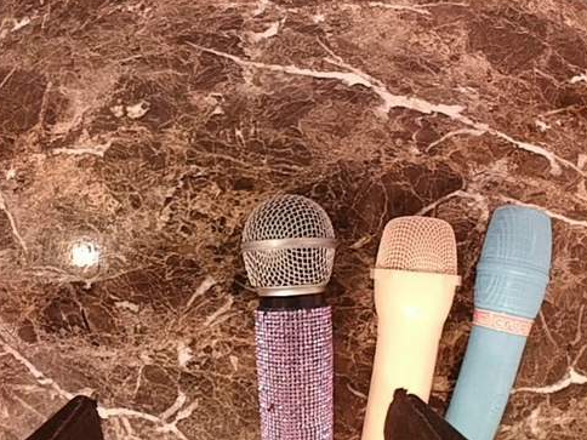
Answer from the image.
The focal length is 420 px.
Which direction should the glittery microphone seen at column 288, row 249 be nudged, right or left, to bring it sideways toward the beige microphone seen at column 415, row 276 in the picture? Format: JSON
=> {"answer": "right"}
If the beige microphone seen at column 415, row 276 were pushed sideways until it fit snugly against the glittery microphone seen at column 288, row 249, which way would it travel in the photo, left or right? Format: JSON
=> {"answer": "left"}
